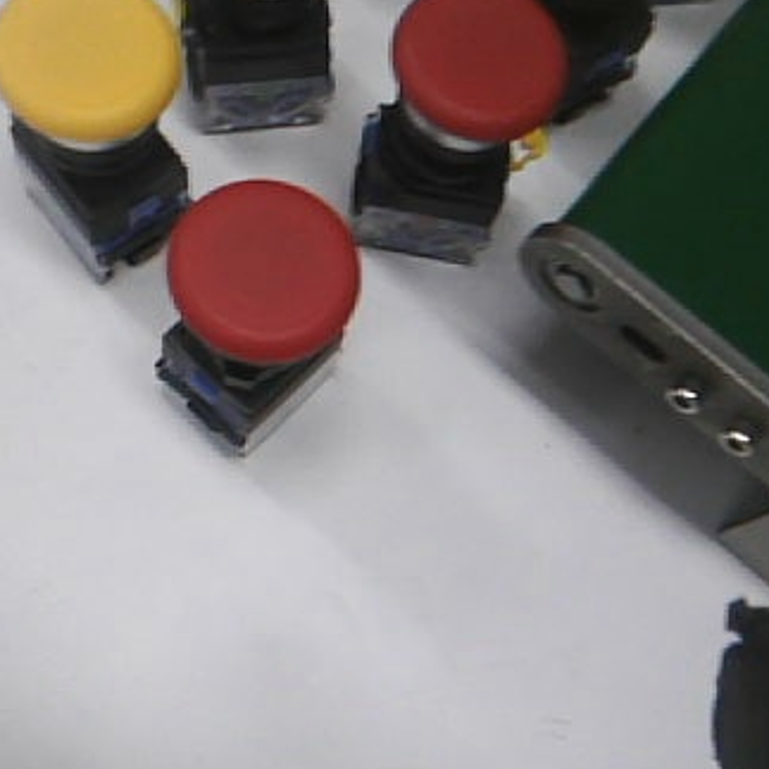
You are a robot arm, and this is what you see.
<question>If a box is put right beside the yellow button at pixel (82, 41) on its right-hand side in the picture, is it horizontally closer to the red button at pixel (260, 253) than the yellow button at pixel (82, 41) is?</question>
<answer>yes</answer>
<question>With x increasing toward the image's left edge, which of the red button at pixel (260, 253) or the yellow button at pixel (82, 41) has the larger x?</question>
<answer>the yellow button</answer>
